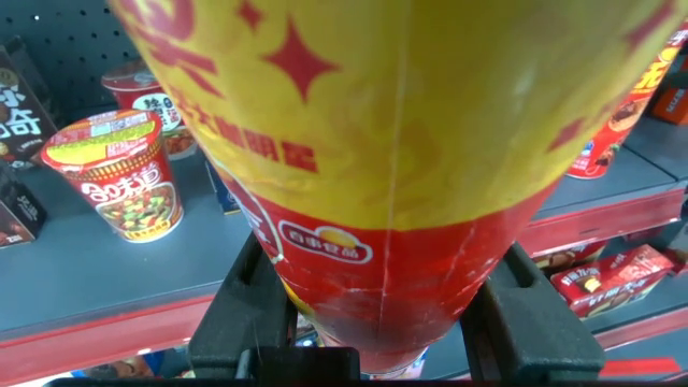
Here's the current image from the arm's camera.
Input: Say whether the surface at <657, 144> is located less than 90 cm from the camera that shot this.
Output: Yes.
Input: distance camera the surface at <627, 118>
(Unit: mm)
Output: 349 mm.
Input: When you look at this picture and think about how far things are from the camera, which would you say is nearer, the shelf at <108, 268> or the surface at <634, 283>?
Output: The shelf at <108, 268>.
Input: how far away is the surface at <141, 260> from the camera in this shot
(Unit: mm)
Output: 329 mm.
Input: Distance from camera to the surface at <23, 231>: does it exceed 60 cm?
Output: No.
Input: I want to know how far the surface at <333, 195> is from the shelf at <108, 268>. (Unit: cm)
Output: 36.0 cm.
